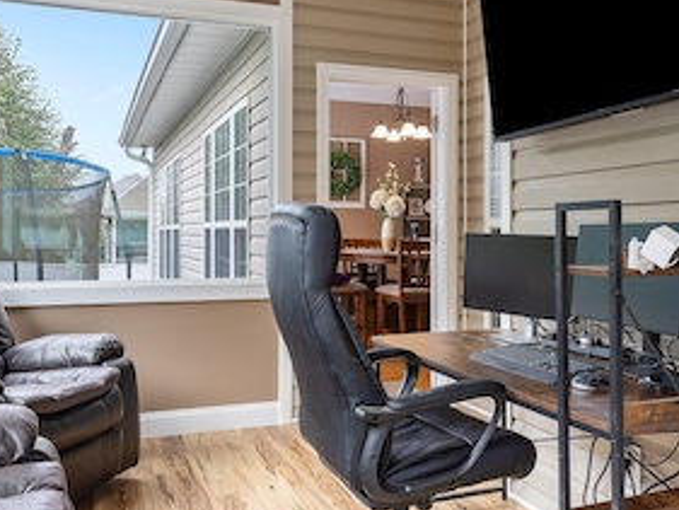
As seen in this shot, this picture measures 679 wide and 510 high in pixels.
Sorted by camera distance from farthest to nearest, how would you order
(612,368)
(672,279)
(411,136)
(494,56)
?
1. (411,136)
2. (494,56)
3. (672,279)
4. (612,368)

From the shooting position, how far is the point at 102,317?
3.78 metres

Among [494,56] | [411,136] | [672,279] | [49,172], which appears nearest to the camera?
[672,279]

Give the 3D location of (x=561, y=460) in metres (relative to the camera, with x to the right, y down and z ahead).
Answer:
(0.55, 0.51, 1.74)

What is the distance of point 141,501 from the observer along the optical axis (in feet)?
9.92

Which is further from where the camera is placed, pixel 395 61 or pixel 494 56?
pixel 395 61

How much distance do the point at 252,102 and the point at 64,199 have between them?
1239 millimetres

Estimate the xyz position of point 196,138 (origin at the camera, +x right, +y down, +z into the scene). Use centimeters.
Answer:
(-97, -80, 464)

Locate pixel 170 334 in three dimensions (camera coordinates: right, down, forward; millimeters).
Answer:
(-947, 435, 3900)

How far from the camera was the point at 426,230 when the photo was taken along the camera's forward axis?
8084 millimetres

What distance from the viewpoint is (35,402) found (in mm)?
2630

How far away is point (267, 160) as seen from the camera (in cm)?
404

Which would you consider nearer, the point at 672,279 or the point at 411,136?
the point at 672,279

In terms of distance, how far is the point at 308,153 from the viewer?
4050 mm

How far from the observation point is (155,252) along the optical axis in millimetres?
4052

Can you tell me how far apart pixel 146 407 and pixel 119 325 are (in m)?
0.49

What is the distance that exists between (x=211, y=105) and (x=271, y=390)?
1927 mm

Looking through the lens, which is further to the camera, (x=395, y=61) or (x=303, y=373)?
(x=395, y=61)

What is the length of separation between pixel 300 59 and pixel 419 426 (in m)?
2.54

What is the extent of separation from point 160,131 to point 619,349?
3.41m

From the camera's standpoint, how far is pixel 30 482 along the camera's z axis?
1869mm

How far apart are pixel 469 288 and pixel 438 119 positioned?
188cm

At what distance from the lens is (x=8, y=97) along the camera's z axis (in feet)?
12.0
